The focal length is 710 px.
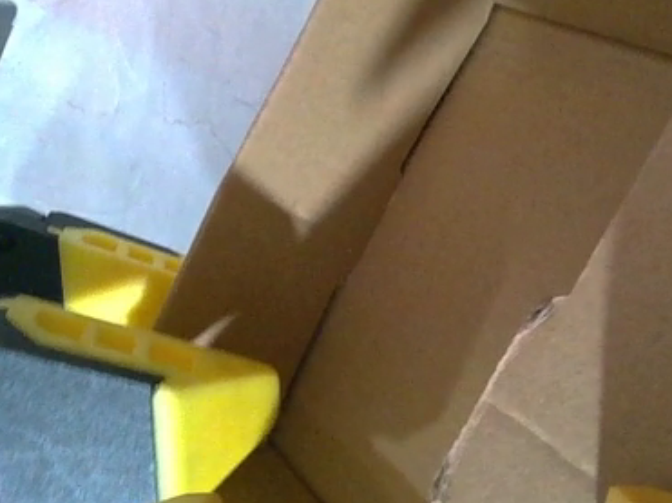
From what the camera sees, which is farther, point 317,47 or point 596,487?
point 317,47

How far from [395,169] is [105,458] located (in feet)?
0.363

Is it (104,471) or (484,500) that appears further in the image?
(104,471)

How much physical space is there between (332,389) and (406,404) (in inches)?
1.14

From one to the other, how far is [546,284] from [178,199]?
0.572 ft

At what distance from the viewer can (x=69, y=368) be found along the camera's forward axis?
0.460 ft

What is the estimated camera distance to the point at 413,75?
197 mm

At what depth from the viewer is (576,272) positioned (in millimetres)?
164

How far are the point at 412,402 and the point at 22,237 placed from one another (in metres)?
0.115

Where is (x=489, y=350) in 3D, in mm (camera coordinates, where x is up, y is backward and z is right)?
(-25, -177, 39)

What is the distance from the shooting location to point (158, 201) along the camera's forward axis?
30.8cm

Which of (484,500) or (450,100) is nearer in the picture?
(484,500)

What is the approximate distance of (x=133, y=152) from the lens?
332 millimetres

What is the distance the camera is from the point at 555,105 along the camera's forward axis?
7.07 inches

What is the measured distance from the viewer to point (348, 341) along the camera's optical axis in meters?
0.212

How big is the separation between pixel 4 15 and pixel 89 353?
0.268 ft

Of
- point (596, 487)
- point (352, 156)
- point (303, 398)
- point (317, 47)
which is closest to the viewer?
point (596, 487)

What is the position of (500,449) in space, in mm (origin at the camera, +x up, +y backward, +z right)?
(-29, -101, 24)

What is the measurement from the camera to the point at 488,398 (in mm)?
103

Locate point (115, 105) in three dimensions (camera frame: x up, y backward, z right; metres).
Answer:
(0.070, -0.356, -0.106)

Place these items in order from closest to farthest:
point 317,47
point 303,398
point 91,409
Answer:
point 91,409, point 317,47, point 303,398

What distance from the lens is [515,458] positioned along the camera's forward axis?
99mm

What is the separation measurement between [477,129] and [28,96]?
334 millimetres
